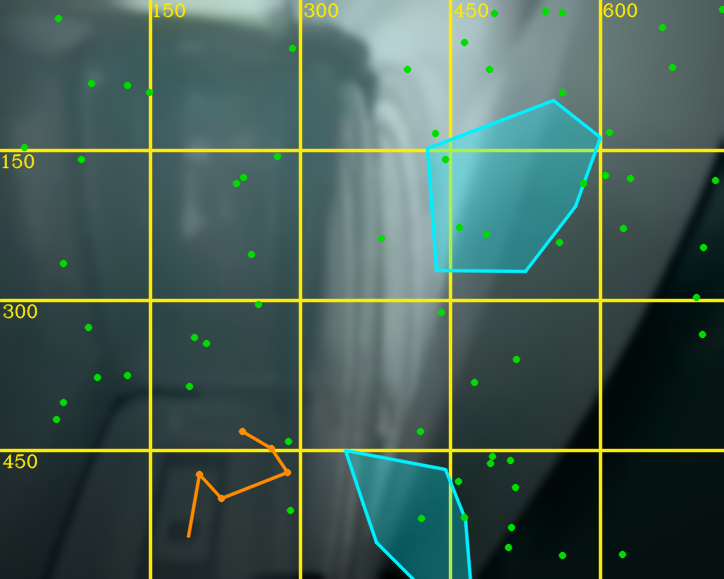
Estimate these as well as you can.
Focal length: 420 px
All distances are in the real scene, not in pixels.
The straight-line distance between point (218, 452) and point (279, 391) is 8 cm.
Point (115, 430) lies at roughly 32 cm from the camera.
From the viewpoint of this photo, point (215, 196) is 29 cm away.
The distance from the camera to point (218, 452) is 34 cm.
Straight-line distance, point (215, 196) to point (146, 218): 5 cm.
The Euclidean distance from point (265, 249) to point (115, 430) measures 20 cm.
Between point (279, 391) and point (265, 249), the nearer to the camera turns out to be point (265, 249).
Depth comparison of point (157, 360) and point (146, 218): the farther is point (157, 360).
